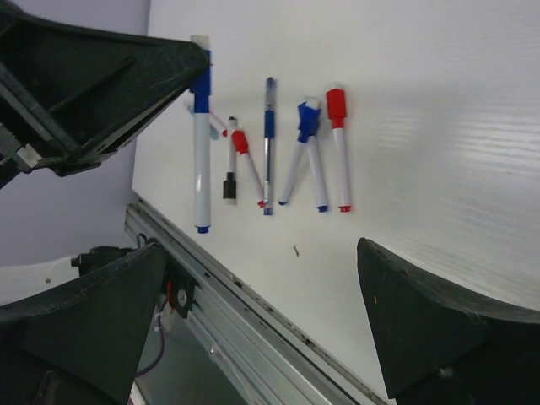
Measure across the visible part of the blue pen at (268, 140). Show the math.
Physical span ≈ 14.7 cm
Opposite edges: (267, 214), (270, 78)
Apparent span = √((270 − 267)² + (214 − 78)²) = 136 px
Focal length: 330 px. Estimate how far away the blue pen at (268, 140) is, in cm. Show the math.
Depth = focal length × physical span / apparent span = 330 × 14.7 / 136 = 35.7 cm
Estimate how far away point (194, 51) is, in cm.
17.0
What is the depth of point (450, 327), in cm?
7.1
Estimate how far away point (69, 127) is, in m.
0.161
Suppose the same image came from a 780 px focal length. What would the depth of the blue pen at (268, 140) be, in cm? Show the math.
Depth = focal length × physical span / apparent span = 780 × 14.7 / 136 = 84.3 cm
